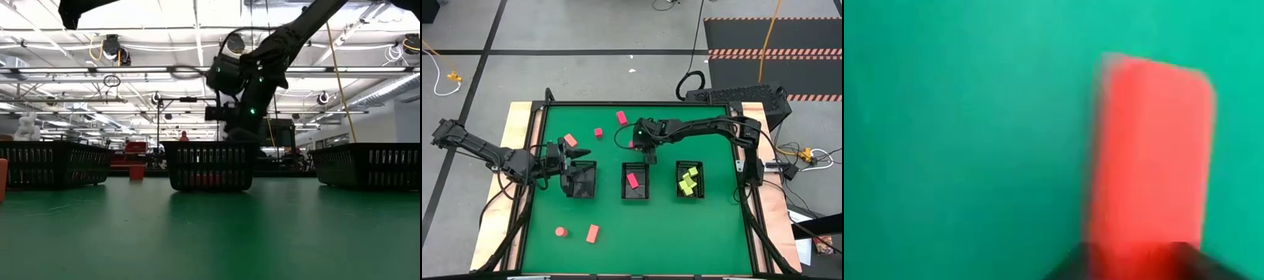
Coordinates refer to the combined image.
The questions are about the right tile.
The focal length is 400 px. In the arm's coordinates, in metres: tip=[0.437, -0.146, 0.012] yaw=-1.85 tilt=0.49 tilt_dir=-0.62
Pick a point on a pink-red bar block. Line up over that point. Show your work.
Pink-red bar block: at (1148, 169)
Spot straight below the gripper: (1130, 256)
Error right in the image ≈ 0.004 m
Error up in the image ≈ 0.023 m
Image right, in the arm's axes = (cos(yaw), sin(yaw)) = (cos(-1.85), sin(-1.85)) = (-0.276, -0.961)
Image up, in the arm's axes = (-sin(yaw), cos(yaw)) = (0.961, -0.276)
Move = error right * image right + error up * image up = 0.004 * (-0.276, -0.961) + 0.023 * (0.961, -0.276) = (0.021, -0.010) m
New position = tip + move = (0.437, -0.146) + (0.021, -0.010) = (0.458, -0.156) m
Length of the move = sqrt(0.021^2 + (-0.010)^2) = 0.023 m
Lined up already (within 0.02 m)? 0.023 >= 0.02, so no
